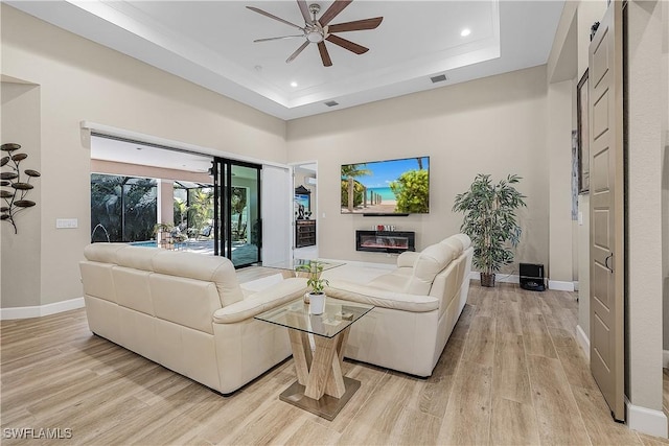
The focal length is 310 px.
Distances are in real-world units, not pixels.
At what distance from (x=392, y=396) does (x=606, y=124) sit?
7.01 feet

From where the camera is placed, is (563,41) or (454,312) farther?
(563,41)

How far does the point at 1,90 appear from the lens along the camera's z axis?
3.51 meters

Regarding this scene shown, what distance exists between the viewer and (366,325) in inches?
92.6

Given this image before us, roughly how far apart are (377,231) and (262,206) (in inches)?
104

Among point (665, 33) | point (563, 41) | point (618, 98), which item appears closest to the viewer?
point (618, 98)

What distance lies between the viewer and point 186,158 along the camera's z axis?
8.11 metres

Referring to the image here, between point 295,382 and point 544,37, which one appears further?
point 544,37

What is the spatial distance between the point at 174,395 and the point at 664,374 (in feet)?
11.3

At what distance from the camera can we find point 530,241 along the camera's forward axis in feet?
16.3

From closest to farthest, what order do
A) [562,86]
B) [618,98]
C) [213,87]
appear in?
1. [618,98]
2. [562,86]
3. [213,87]

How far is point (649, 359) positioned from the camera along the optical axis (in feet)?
5.39

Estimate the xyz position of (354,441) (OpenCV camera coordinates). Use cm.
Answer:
(11, 114, 160)

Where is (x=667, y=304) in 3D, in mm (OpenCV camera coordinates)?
(2508, 614, 2311)

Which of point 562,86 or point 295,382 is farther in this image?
point 562,86

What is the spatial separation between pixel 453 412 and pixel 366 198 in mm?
4859

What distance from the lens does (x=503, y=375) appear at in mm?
2252

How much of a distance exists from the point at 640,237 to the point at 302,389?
2.17m

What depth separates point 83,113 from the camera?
3.97 metres

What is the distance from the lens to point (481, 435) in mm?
1640

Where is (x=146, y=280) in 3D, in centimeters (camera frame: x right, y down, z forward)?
(-137, 42, 225)

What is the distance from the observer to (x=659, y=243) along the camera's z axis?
5.36 feet

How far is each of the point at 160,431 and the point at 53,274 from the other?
3259mm
